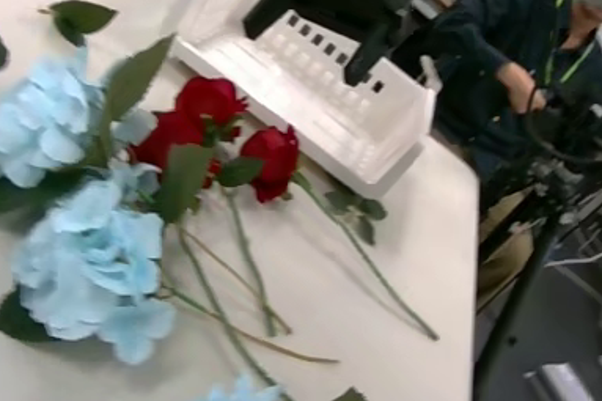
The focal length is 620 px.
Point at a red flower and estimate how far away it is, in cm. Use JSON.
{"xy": [282, 154], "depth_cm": 68.5}
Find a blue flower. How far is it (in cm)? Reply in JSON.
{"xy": [55, 114], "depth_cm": 44.4}
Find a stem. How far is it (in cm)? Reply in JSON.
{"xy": [299, 180], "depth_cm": 77.1}
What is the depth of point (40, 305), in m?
0.407
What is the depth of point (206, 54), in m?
0.870
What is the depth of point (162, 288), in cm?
51.5
